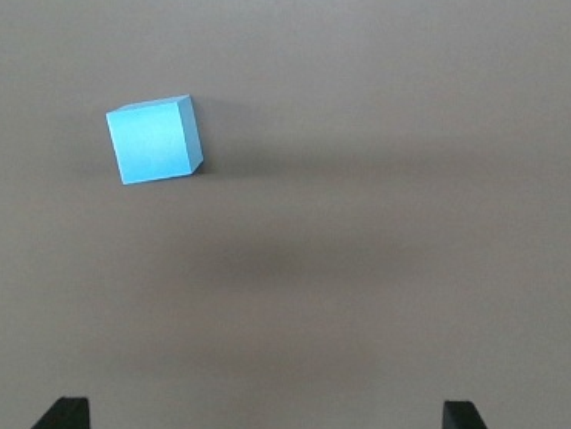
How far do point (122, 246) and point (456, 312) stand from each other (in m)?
0.335

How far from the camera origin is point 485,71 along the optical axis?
523 millimetres

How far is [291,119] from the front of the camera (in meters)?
0.543

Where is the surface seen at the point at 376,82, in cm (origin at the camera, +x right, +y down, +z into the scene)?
(8.2, -11.9, 53.0)

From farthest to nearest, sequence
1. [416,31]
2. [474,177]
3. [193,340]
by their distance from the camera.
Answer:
[193,340] → [474,177] → [416,31]

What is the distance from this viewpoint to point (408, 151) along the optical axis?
1.797ft

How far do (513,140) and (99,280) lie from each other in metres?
0.419

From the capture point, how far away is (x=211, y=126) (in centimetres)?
54.8

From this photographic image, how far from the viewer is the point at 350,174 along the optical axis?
55.6 cm

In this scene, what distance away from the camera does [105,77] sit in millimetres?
538

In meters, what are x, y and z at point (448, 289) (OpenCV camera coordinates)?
(0.161, 0.074, 0.587)

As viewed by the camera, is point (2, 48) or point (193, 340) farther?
point (193, 340)

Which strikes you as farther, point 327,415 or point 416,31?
point 327,415

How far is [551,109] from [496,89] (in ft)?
0.181

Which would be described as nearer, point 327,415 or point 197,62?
point 197,62

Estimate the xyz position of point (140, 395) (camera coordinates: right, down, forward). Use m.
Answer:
(-0.150, 0.189, 0.635)

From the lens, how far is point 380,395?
0.626 metres

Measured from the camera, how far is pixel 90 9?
0.520m

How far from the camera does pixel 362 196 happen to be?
562 mm

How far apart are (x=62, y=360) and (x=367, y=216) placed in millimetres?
345

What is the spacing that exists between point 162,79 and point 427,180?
261mm

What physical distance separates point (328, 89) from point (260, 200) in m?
0.122

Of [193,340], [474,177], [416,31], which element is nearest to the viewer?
[416,31]
